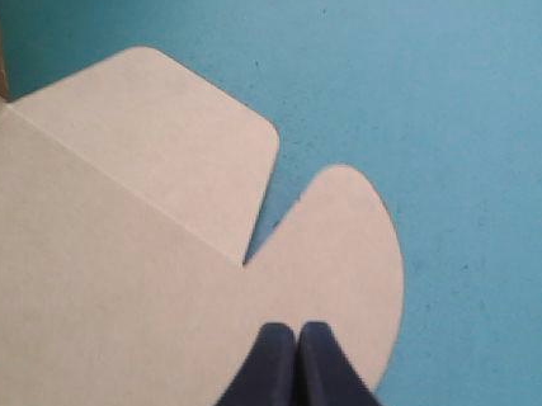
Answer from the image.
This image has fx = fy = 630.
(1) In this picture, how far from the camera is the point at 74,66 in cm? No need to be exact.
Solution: 46cm
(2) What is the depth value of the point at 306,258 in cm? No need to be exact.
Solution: 41cm
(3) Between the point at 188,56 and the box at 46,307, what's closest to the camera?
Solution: The box at 46,307
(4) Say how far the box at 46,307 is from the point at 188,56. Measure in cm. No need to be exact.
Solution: 22cm
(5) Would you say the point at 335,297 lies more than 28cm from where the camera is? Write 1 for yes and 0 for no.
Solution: 1
